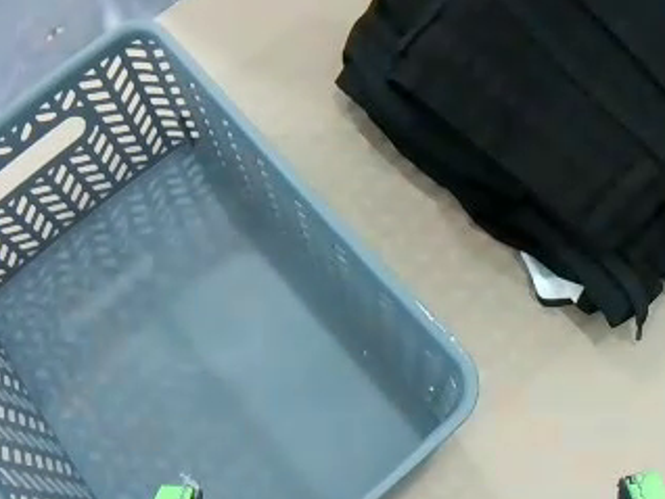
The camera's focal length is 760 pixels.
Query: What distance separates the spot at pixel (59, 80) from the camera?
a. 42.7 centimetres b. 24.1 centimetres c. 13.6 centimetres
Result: a.
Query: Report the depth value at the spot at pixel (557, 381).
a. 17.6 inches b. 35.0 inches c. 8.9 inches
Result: a.
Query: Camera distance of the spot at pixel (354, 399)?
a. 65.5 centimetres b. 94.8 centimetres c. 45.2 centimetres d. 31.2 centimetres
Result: c.
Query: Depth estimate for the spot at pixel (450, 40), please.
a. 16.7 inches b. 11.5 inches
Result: a.
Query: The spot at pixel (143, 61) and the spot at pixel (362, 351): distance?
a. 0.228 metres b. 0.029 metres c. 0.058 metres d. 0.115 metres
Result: a.
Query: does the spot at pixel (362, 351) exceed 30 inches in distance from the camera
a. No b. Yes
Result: a.
